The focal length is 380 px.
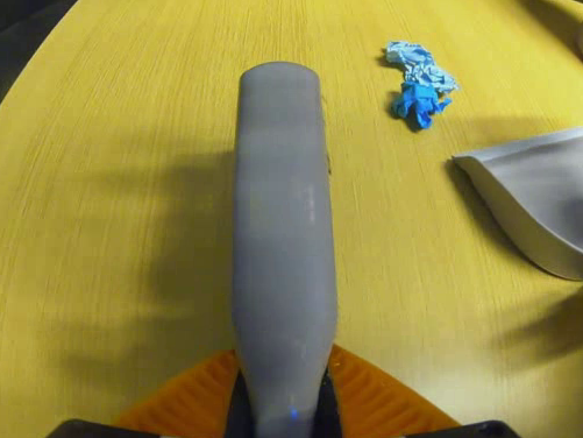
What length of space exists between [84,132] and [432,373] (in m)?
0.322

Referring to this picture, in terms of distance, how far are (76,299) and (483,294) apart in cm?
26.3

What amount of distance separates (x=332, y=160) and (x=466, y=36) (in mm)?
270

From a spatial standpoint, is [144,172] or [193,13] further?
[193,13]

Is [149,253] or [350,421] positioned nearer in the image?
[350,421]

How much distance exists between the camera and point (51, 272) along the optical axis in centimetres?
21.2

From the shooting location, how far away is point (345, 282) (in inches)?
8.79

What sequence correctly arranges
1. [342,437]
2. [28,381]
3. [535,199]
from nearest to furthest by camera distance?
1. [342,437]
2. [28,381]
3. [535,199]

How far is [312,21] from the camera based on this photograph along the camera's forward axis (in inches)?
13.42

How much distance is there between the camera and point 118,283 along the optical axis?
0.698ft

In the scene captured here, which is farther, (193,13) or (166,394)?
(193,13)

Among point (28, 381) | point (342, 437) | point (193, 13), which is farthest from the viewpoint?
point (193, 13)

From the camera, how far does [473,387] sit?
191 mm

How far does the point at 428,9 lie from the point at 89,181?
433 millimetres

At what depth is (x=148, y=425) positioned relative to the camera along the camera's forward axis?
0.085 m

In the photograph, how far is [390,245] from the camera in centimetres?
23.5

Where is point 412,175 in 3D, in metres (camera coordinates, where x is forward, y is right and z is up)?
(0.261, 0.089, 0.035)

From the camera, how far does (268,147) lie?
0.128 metres

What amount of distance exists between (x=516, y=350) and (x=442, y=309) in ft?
0.215

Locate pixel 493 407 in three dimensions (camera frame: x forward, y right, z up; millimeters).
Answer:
(183, 127, -140)

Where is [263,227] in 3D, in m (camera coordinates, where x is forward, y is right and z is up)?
(0.118, -0.009, -0.003)

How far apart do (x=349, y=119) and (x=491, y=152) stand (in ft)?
0.390

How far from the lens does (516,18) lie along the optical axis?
0.384 meters
